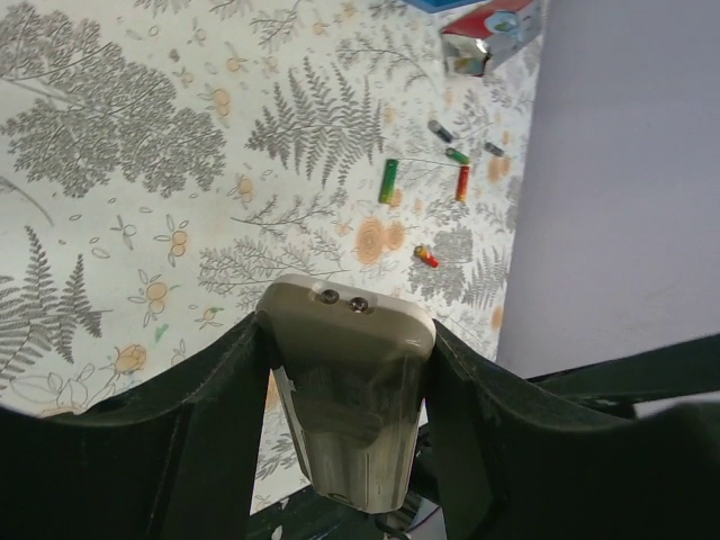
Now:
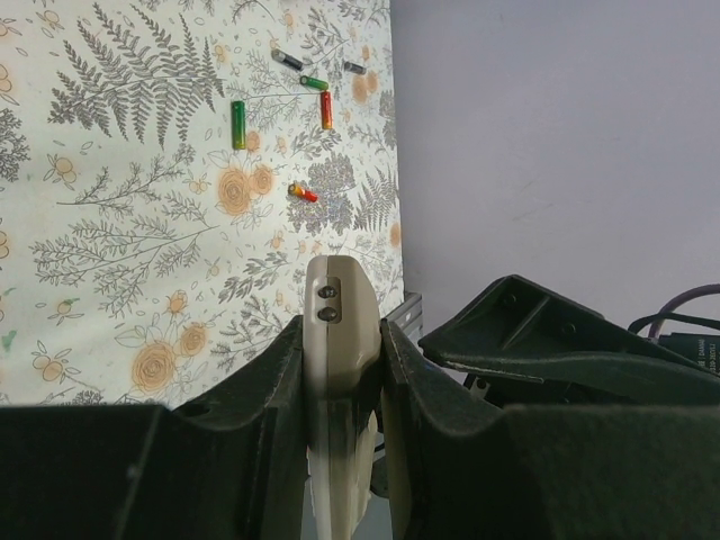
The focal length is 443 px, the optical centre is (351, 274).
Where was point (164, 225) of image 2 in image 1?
[306, 258]
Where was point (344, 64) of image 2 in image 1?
[486, 144]
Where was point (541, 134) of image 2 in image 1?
[677, 246]
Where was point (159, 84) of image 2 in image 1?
[334, 132]
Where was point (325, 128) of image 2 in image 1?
[458, 200]
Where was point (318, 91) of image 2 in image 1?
[459, 164]
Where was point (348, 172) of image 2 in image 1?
[468, 246]
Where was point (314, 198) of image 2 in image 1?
[435, 264]
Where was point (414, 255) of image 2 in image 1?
[510, 343]
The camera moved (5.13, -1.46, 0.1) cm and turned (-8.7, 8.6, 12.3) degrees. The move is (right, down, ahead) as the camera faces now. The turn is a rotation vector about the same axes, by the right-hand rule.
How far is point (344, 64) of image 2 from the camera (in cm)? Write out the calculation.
In image 1: (486, 144)
Lens distortion: small
Without the rotation = (486, 144) rotated by (8.7, -8.6, -12.3) degrees = (384, 52)
Parallax in x = 384 - 344 = 40 px
Pixels from centre = 384 - 351 = 33 px
Depth = (focal length * move right - pixels from centre * move ahead) / parallax = (443 * 5.13 - 33 * 0.1) / 40 = (2272.59 - 3.3) / 40 = 2269.29 / 40 = 56.7 cm
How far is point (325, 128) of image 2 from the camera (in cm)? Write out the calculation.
In image 1: (458, 200)
Lens distortion: small
Without the rotation = (458, 200) rotated by (8.7, -8.6, -12.3) degrees = (367, 117)
Parallax in x = 367 - 325 = 42 px
Pixels from centre = 367 - 351 = 16 px
Depth = (focal length * move right - pixels from centre * move ahead) / parallax = (443 * 5.13 - 16 * 0.1) / 42 = (2272.59 - 1.6) / 42 = 2270.99 / 42 = 54.1 cm
